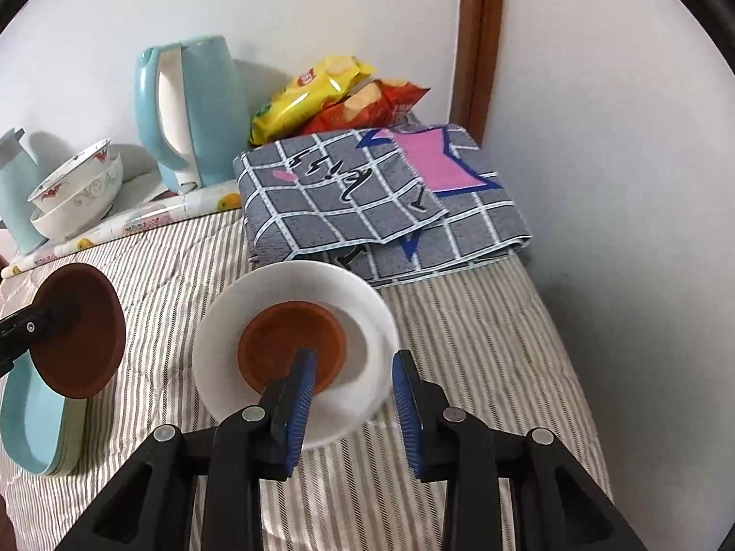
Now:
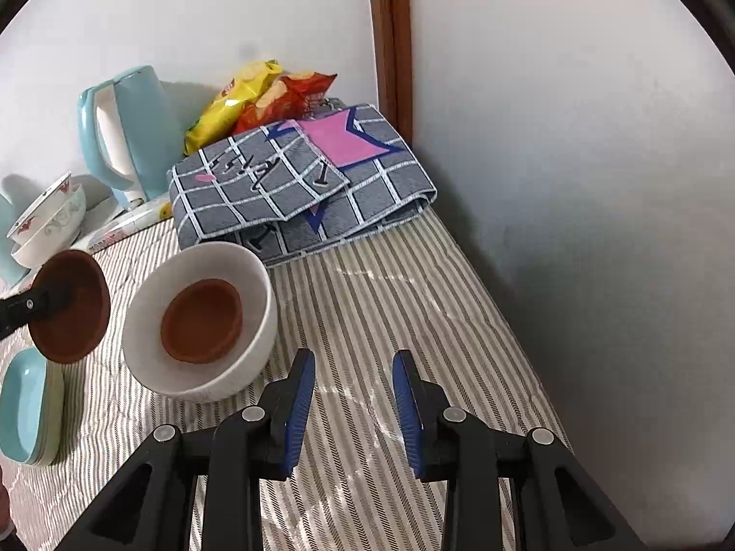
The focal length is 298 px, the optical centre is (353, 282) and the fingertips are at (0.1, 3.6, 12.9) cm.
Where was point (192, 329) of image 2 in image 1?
[275, 355]
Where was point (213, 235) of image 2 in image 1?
[310, 250]
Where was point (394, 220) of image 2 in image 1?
[485, 259]
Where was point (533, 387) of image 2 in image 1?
[592, 435]
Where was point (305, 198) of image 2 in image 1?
[402, 221]
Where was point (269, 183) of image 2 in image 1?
[360, 196]
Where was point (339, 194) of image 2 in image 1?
[436, 223]
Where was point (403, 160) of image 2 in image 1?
[502, 199]
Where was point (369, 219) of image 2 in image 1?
[466, 256]
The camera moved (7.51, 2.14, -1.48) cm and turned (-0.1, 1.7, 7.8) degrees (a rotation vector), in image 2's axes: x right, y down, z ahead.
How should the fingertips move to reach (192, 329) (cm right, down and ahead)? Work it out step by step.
Match in image 1: (275, 355)
Lens distortion: too large to triangulate
Depth by eye ~ 19.9 cm
Right of the camera ~ -12.1 cm
Down from the camera ~ 3.5 cm
Offset = (right, down, depth) - fingertips = (-12.1, 3.5, 19.9) - (0.1, 3.6, 12.9) = (-12.2, -0.1, 7.0) cm
Would closing now pinch that exact spot? no
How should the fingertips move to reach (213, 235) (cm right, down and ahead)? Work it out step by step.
Match in image 1: (310, 250)
Lens distortion: too large to triangulate
Depth by eye ~ 22.4 cm
Right of the camera ~ -11.5 cm
Down from the camera ~ -3.9 cm
Offset = (right, down, depth) - fingertips = (-11.5, -3.9, 22.4) - (0.1, 3.6, 12.9) = (-11.6, -7.5, 9.5) cm
Would closing now pinch that exact spot? no
